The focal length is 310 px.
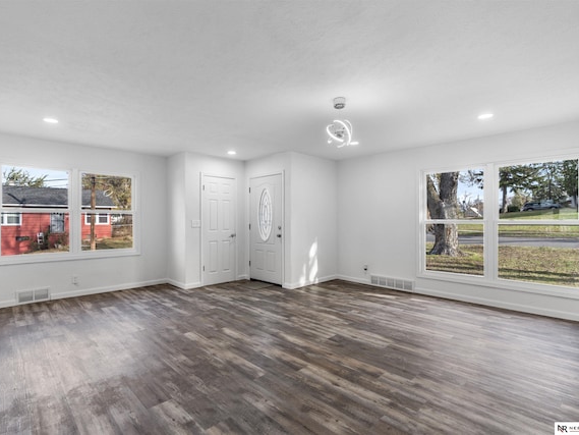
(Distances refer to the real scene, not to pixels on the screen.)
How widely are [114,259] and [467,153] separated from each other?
20.5ft

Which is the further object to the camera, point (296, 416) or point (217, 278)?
point (217, 278)

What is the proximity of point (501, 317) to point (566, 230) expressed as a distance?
1.47 metres

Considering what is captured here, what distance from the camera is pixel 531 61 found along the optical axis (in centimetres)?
255

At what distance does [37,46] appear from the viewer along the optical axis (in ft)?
7.12

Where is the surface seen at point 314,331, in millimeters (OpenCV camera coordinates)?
(287, 1318, 3575)

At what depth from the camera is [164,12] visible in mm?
1869

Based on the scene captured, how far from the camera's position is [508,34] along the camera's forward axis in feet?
7.11

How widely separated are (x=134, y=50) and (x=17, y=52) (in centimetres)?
88

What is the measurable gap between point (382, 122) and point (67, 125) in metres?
4.17

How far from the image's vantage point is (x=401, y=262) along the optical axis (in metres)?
5.68

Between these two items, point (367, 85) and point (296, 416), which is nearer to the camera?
point (296, 416)

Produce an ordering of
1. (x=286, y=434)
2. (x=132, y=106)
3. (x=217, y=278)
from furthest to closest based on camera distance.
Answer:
(x=217, y=278), (x=132, y=106), (x=286, y=434)

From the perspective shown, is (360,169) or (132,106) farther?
(360,169)

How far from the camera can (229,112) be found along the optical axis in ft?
11.9

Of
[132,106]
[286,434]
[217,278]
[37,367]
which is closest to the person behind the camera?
[286,434]

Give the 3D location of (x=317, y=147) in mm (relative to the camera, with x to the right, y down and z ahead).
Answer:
(486, -1226, 5407)

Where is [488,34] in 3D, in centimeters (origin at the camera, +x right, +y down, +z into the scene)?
(136, -125, 216)

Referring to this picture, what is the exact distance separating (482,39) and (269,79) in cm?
164

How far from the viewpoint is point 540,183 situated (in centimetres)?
452

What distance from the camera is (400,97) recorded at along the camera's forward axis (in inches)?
127

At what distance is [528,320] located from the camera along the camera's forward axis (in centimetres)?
406

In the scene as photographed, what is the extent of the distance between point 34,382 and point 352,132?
4475 mm
